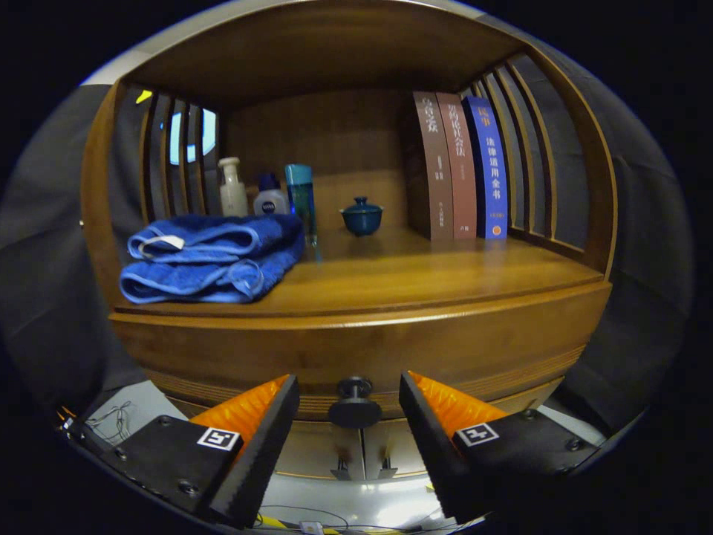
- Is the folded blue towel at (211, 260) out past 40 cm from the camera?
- No
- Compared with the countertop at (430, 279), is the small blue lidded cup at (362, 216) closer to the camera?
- No
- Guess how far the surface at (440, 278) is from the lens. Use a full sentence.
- The surface at (440, 278) is at a depth of 20 cm.
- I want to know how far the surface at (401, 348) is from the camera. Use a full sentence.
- The camera sees the surface at (401, 348) at a depth of 15 cm.
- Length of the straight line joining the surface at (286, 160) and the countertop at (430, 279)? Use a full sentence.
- The 3D distance between the surface at (286, 160) and the countertop at (430, 279) comes to 41 cm.
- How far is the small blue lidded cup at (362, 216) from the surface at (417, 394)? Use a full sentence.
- As the crow flies, the small blue lidded cup at (362, 216) to the surface at (417, 394) is 30 cm.
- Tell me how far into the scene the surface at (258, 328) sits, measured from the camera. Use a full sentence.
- In camera coordinates, the surface at (258, 328) has a depth of 15 cm.
